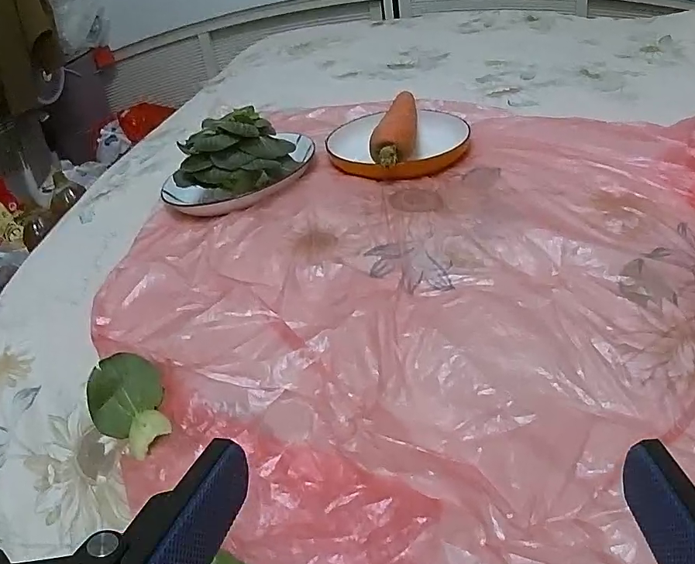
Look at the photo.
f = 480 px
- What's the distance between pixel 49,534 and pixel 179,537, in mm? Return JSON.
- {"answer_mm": 260}
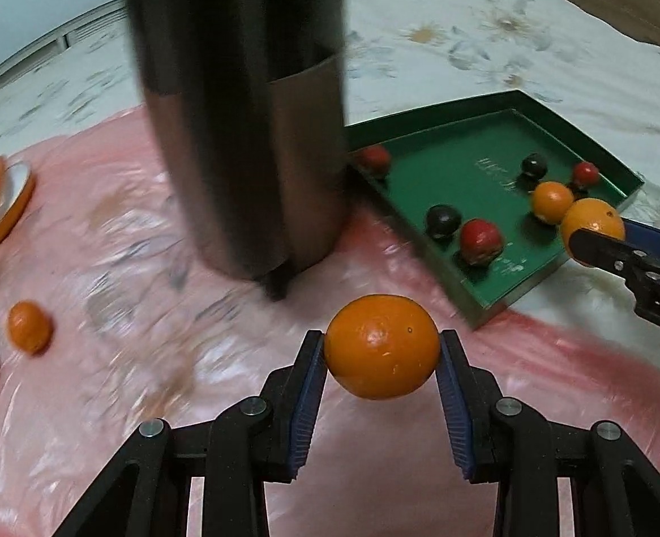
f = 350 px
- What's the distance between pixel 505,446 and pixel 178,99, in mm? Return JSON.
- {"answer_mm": 187}
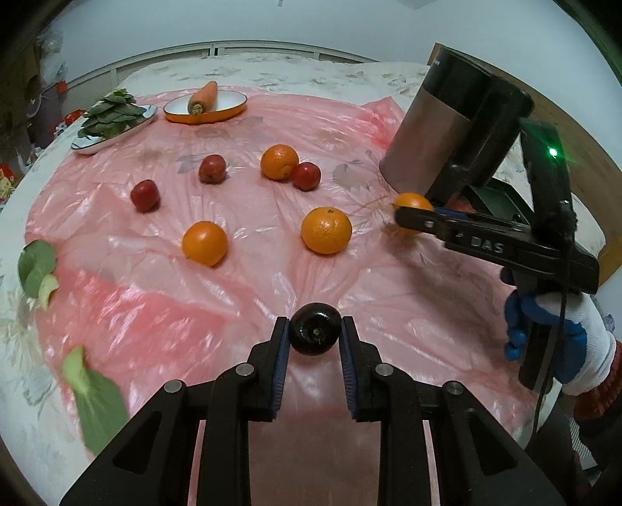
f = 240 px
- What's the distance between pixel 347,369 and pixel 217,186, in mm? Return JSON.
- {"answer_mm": 231}
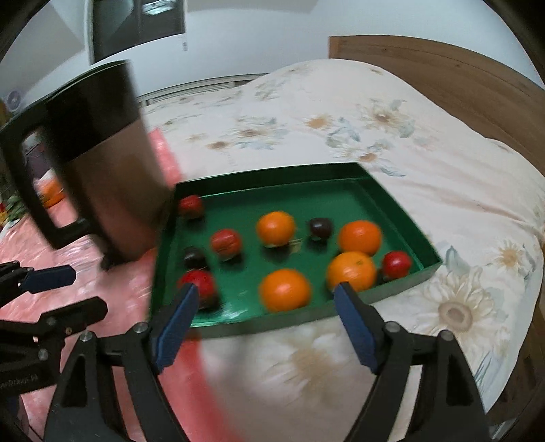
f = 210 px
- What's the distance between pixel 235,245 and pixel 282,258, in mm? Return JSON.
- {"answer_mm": 53}
